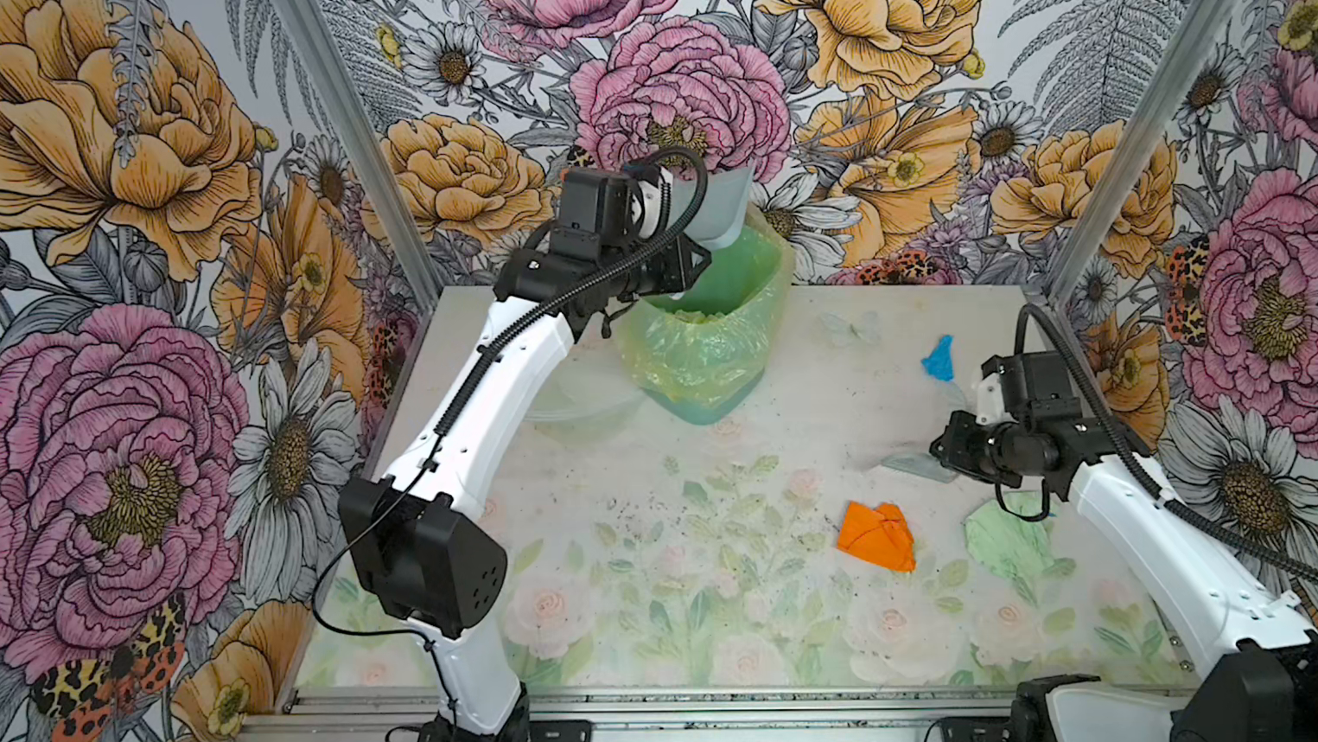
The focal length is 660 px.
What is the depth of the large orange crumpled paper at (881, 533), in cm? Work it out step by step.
Actual size ≈ 9.3 cm
Opposite edges: (873, 564), (889, 502)
Size in pixels = √((889 - 873)² + (564 - 502)²) = 64 px
Distance = focal length · actual size / size in pixels = 660 · 9.3 / 64 = 95.9 cm
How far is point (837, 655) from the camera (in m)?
0.83
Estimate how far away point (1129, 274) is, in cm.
107.9
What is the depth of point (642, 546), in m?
0.92
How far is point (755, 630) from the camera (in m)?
0.85
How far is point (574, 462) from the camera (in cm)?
101.6
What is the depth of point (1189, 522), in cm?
49.6
